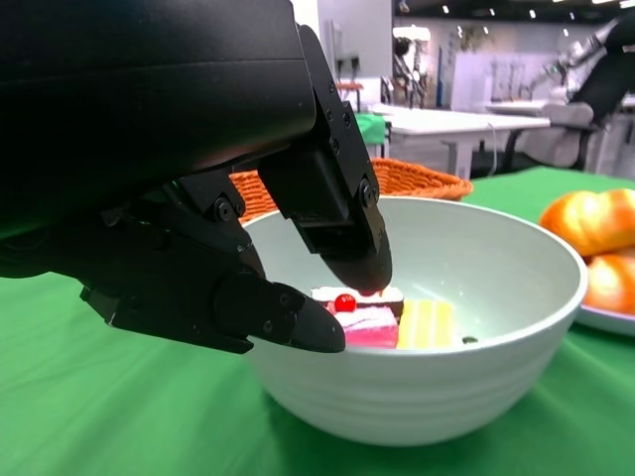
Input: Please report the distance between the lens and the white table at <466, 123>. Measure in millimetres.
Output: Close to 1306mm.
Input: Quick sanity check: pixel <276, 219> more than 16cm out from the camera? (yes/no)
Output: yes
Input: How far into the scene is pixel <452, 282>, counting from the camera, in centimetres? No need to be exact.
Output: 29cm, roughly.
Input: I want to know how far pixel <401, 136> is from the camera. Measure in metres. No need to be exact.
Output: About 1.16m from the camera.
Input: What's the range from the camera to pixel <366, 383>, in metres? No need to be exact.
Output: The depth is 0.14m.
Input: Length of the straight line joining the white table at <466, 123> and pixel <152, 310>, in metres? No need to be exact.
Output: Approximately 1.39m.
